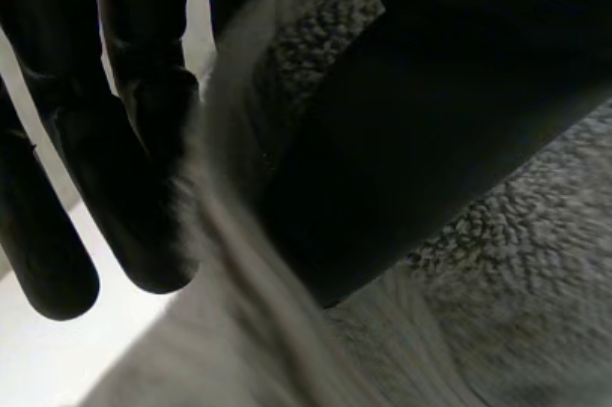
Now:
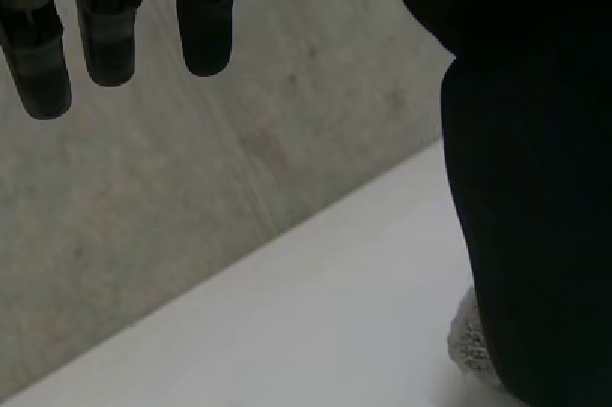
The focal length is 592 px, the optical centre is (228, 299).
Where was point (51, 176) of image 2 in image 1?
out of view
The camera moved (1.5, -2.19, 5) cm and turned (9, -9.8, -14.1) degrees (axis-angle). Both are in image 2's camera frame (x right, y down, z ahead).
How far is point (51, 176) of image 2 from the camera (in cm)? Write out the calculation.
Match in image 1: out of view, so can't triangulate
Depth ≈ 61.2 cm
